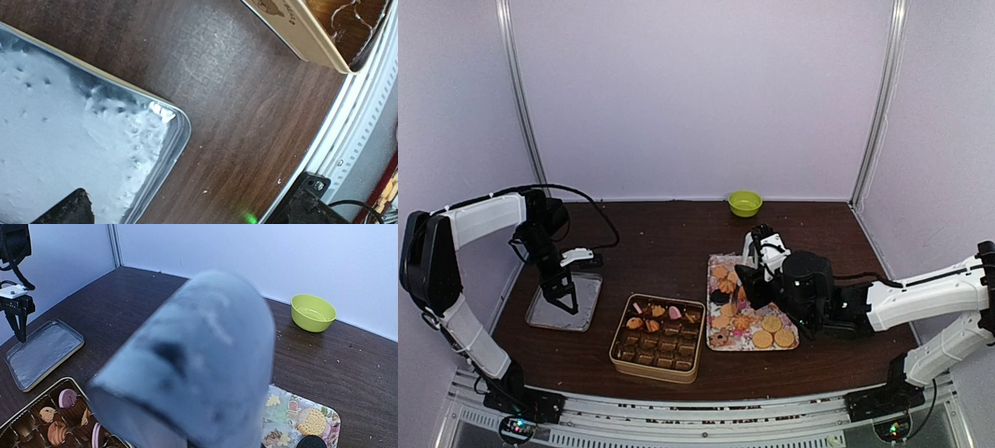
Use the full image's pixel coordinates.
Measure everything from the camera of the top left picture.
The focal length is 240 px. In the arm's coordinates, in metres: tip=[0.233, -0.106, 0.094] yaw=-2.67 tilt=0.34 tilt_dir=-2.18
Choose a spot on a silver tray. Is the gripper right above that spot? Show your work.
Silver tray: at (38, 139)
Spot straight below the gripper: (155, 124)
Gap right in the picture ≈ -0.088 m
Gap up in the picture ≈ -0.006 m
Picture right, in the arm's axes = (cos(yaw), sin(yaw)) = (cos(-2.67), sin(-2.67)) = (-0.891, -0.454)
Picture up, in the arm's axes = (-sin(yaw), cos(yaw)) = (0.454, -0.891)
Move = gap right × picture right + gap up × picture up = -0.088 × (-0.891, -0.454) + (-0.006) × (0.454, -0.891) = (0.076, 0.045) m
Target = tip + move = (0.233, -0.106) + (0.076, 0.045) = (0.309, -0.061) m
Distance to move = √(0.076² + 0.045²) = 0.088 m
Lined up (within 0.02 m)? 0.088 ≥ 0.02, so no
